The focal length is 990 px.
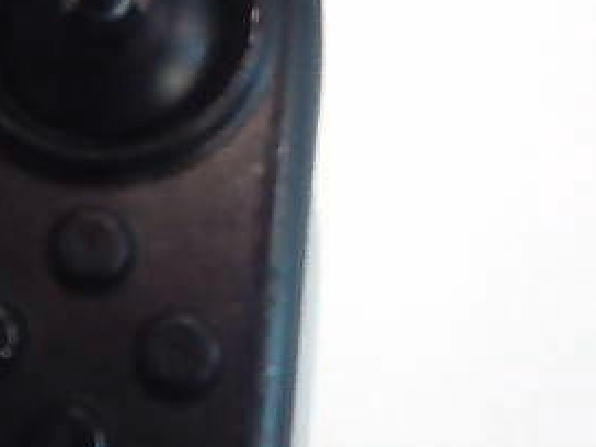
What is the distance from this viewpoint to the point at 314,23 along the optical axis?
10.6 cm

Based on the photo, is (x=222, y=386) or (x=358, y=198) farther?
(x=358, y=198)

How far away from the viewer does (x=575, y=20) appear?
5.58 inches

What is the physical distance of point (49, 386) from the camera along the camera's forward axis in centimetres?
9.2

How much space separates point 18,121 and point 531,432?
0.08 meters

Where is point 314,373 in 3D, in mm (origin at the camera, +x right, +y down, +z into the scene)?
(2, 20, 134)

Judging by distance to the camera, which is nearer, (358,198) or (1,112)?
(1,112)

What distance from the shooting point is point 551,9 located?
14.2 cm

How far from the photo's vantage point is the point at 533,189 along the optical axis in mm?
138

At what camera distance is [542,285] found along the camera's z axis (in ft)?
0.45

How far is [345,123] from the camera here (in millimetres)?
139

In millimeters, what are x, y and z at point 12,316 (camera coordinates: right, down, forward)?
(-28, 9, 93)

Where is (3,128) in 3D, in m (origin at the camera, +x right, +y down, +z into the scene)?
(-0.029, -0.010, 0.097)

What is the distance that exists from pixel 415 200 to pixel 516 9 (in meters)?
0.03

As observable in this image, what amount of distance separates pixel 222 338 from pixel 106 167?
0.02 m

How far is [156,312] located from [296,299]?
1.4 cm

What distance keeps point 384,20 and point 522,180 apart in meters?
0.03

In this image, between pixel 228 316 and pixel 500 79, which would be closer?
pixel 228 316

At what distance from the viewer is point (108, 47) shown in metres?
0.10

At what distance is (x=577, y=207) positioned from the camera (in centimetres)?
13.8

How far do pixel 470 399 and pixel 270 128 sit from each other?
0.05m
